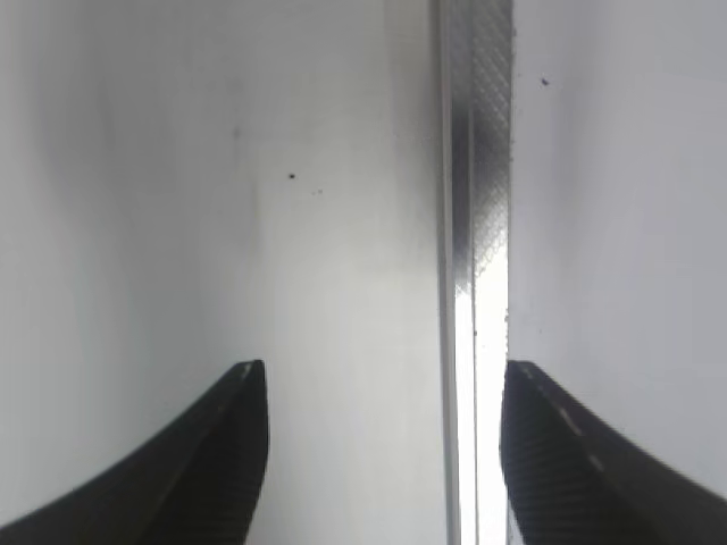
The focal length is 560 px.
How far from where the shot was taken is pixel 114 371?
168 millimetres

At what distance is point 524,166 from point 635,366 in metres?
0.07

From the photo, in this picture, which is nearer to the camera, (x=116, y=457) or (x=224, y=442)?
(x=224, y=442)

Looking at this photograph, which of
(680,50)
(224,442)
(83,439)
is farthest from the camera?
(83,439)

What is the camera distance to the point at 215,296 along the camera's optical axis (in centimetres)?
16.0

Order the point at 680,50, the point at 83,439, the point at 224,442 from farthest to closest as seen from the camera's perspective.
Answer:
the point at 83,439 → the point at 680,50 → the point at 224,442

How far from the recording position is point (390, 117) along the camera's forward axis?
143 mm

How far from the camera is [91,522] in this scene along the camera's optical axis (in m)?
0.07

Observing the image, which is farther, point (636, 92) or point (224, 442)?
point (636, 92)

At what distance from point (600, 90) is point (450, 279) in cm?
6.1

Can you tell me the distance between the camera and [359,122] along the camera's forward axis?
0.14m

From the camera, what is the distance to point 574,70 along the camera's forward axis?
0.14m

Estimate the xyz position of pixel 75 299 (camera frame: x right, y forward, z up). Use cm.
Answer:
(-8.2, 16.1, -1.3)

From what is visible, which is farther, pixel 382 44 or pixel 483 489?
pixel 483 489

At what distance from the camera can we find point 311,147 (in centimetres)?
14.6

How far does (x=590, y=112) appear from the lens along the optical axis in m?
0.14

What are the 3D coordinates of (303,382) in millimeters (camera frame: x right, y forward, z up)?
(-18, 167, -38)

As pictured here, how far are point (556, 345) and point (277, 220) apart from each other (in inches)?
3.40

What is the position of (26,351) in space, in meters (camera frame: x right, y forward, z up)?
(-0.099, 0.166, -0.029)

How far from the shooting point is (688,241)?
0.492 ft

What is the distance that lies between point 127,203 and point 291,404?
0.245 feet

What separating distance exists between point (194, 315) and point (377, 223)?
59mm

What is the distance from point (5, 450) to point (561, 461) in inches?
6.79
